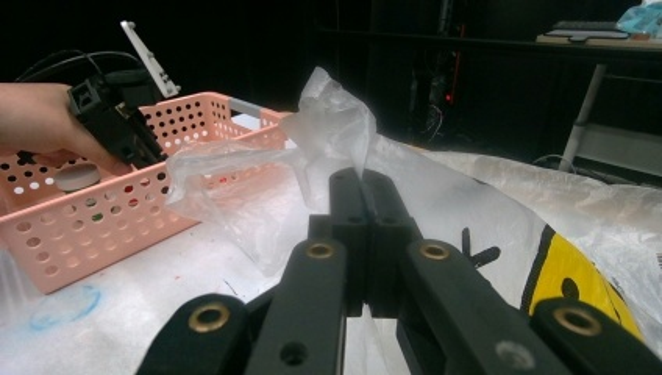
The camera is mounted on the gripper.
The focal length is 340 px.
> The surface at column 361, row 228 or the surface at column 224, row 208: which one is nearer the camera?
The nearer one is the surface at column 361, row 228.
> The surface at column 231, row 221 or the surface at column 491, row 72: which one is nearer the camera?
The nearer one is the surface at column 231, row 221.
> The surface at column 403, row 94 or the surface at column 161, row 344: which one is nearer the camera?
The nearer one is the surface at column 161, row 344.
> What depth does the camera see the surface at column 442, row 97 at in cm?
About 185.4 centimeters from the camera.
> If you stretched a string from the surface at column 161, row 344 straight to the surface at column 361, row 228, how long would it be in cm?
They're about 4.6 centimeters apart.
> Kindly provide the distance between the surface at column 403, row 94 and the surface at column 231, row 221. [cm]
It comes to 141.6 centimeters.
